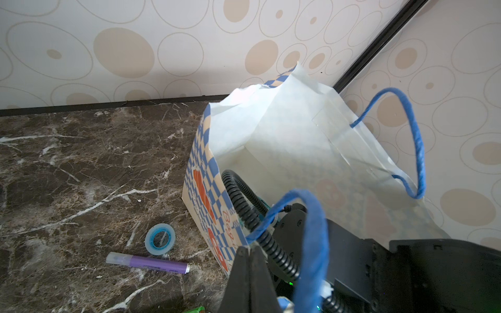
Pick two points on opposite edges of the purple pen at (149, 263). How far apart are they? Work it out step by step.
Real size ~ 13.5 cm
Endpoints: (106, 257), (189, 269)
Size in pixels = sqrt((189 - 106)**2 + (269 - 257)**2) = 84 px
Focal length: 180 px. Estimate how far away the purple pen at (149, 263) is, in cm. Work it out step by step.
Distance from the camera = focal length * real size / size in pixels = 180 * 13.5 / 84 = 28.9 cm
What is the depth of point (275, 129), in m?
0.333
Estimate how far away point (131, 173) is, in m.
0.358
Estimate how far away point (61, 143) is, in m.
0.342
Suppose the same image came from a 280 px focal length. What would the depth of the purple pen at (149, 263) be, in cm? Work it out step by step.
Distance from the camera = focal length * real size / size in pixels = 280 * 13.5 / 84 = 45.0 cm
